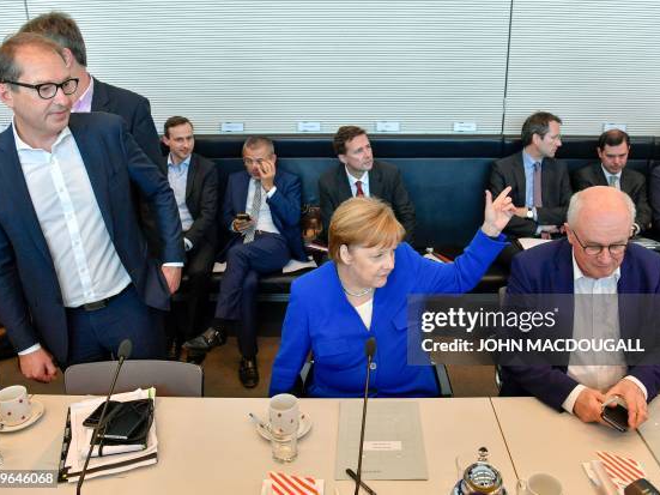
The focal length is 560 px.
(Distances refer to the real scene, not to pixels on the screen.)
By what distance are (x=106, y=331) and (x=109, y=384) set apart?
37cm

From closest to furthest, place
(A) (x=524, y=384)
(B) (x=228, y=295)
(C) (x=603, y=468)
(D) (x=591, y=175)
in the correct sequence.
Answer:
(C) (x=603, y=468) < (A) (x=524, y=384) < (B) (x=228, y=295) < (D) (x=591, y=175)

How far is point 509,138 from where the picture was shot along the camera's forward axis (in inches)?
174

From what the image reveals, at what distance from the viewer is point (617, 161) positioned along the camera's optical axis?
410 cm

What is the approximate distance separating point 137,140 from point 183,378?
50.6 inches

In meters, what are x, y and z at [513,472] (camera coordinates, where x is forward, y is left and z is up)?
(1.53, -0.50, -0.62)

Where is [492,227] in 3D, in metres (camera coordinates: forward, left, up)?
(2.08, -0.61, 0.08)

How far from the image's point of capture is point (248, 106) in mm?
4671

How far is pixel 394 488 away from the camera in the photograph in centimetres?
149

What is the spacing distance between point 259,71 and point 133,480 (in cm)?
368

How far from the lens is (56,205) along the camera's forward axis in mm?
2133

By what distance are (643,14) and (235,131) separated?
3429 millimetres

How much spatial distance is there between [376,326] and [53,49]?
1515 millimetres

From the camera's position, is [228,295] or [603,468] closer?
[603,468]

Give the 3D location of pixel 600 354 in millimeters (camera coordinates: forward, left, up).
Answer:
(2157, -1055, -415)

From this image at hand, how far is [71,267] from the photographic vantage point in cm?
220

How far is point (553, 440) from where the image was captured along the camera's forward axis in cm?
165

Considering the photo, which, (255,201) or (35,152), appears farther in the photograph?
(255,201)

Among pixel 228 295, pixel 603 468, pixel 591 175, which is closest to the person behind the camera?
pixel 603 468

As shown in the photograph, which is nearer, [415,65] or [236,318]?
[236,318]

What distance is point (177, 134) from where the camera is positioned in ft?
13.1

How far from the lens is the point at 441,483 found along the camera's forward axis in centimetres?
150

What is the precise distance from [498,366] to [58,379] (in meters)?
2.78
